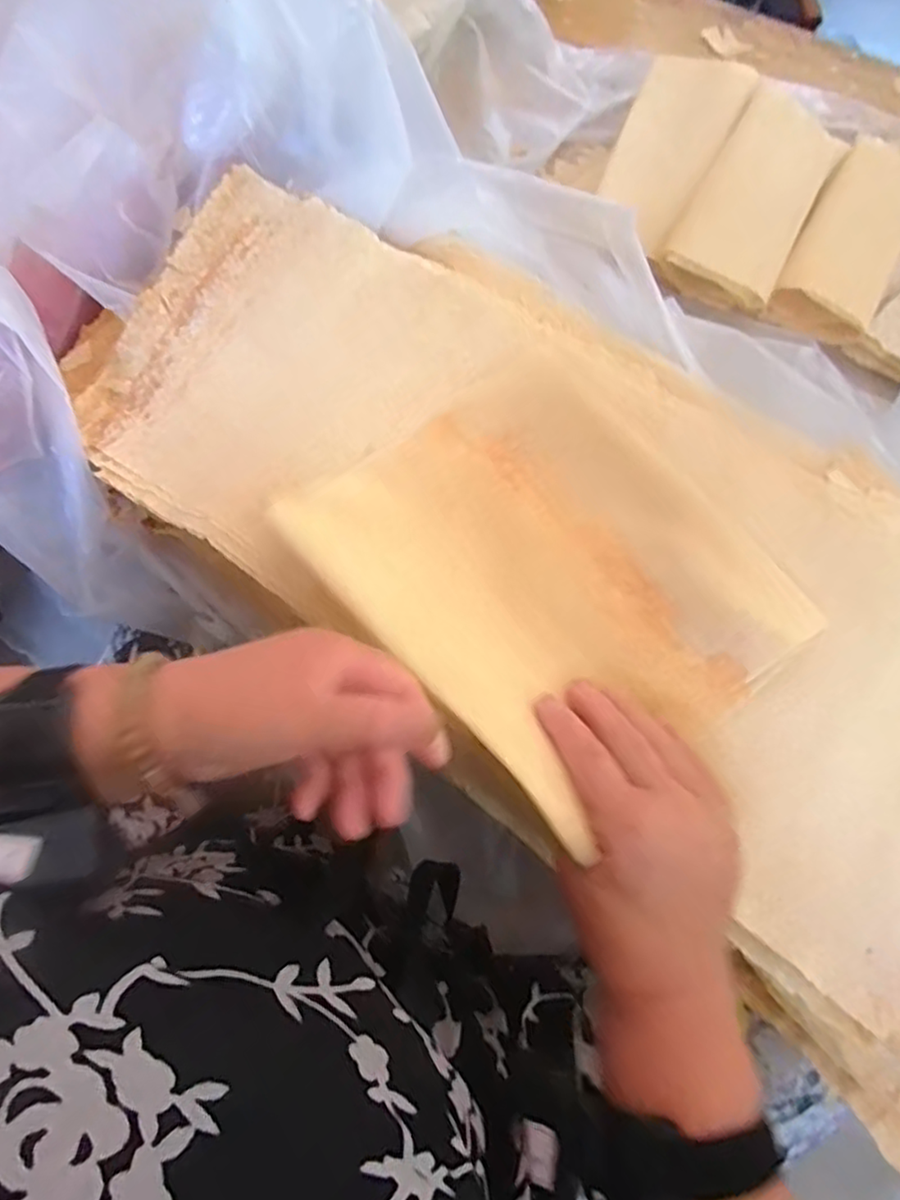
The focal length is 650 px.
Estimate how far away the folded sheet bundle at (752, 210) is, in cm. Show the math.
Opposite edges: (803, 105), (693, 298)
True size ≈ 22.7 cm
Size in pixels = √((803 - 693)² + (298 - 105)²) = 222 px
Depth = focal length · true size / size in pixels = 650 · 22.7 / 222 = 66.5 cm
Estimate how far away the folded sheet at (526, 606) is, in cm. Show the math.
Opposite edges: (407, 438), (705, 736)
True size ≈ 25.3 cm
Size in pixels = √((705 - 407)² + (736 - 438)²) = 421 px
Depth = focal length · true size / size in pixels = 650 · 25.3 / 421 = 39.1 cm
